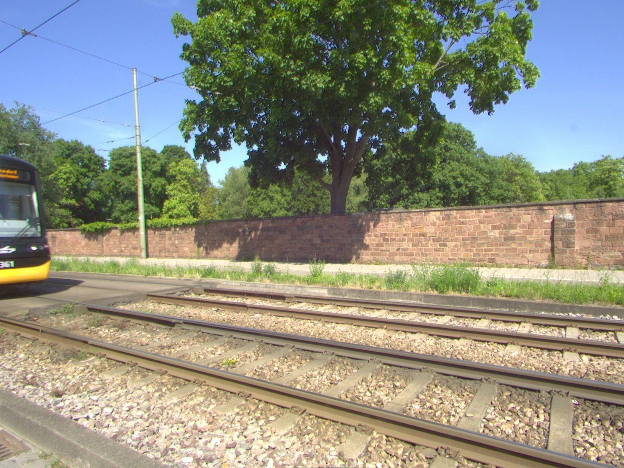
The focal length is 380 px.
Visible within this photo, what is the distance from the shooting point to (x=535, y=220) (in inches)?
473

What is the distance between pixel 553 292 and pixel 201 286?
342 inches

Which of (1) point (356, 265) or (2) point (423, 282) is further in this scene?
(1) point (356, 265)

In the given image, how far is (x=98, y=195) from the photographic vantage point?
7599cm

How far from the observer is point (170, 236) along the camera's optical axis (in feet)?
74.7

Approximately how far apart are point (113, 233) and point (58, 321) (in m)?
20.8

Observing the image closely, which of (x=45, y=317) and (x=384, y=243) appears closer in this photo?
(x=45, y=317)

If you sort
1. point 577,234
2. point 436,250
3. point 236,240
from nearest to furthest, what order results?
1. point 577,234
2. point 436,250
3. point 236,240

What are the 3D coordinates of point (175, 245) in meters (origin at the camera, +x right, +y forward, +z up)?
(-7.83, 22.51, -0.67)

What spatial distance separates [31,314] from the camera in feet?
26.0

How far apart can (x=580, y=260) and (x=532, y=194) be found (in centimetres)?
6494

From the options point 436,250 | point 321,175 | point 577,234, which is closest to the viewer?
point 577,234

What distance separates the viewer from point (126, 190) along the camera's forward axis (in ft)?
267

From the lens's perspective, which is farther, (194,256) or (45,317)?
(194,256)

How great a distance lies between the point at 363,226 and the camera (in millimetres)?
15435

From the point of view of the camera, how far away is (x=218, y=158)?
60.9 ft

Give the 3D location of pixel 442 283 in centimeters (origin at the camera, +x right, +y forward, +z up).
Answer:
(293, 843, -107)

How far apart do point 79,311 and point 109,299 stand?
1086 millimetres

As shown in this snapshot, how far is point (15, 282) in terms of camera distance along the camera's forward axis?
12.7 m

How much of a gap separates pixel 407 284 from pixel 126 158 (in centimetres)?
8530

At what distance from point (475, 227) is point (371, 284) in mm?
5903

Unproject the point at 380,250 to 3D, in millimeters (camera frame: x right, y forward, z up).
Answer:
(2718, 15102, -643)

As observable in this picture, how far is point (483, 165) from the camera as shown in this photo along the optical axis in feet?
162
